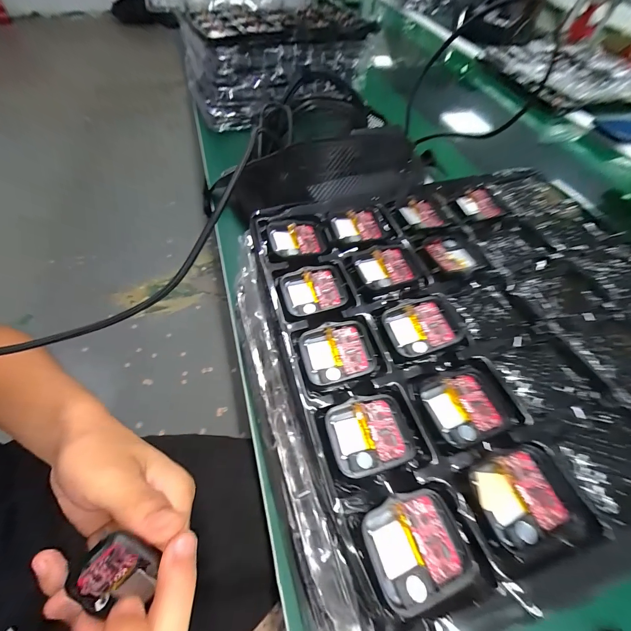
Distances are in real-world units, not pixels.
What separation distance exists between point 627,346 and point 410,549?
0.191 metres

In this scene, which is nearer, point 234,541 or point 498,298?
point 498,298

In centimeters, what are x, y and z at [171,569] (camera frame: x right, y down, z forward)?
(-6.6, 11.7, 13.3)

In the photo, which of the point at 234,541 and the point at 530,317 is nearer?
the point at 530,317

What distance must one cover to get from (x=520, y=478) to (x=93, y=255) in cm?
161.2

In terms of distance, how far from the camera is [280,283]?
0.672 feet

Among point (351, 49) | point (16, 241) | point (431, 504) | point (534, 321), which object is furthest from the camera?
point (16, 241)

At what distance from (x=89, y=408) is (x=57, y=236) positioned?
4.817 feet

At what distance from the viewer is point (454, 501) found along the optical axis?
0.453 feet

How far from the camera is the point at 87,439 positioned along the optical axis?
185 millimetres

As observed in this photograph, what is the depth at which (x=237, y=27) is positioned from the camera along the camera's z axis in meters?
0.434

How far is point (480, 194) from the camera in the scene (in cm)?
26.4

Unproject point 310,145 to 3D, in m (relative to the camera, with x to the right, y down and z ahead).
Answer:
(-0.005, -0.190, 0.322)

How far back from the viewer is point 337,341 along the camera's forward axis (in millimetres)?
185

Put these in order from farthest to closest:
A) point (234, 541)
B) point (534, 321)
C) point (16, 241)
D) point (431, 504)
point (16, 241), point (234, 541), point (534, 321), point (431, 504)

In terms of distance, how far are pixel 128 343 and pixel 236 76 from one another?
949 mm

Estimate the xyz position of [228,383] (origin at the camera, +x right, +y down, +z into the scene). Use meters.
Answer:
(-0.299, 0.236, 0.995)

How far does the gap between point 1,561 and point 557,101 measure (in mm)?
1105

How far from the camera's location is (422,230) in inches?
9.24

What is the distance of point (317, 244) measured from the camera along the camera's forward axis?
8.96 inches

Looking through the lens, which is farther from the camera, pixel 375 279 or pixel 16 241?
pixel 16 241

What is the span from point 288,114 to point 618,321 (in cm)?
36.4

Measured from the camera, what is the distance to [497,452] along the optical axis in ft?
0.477
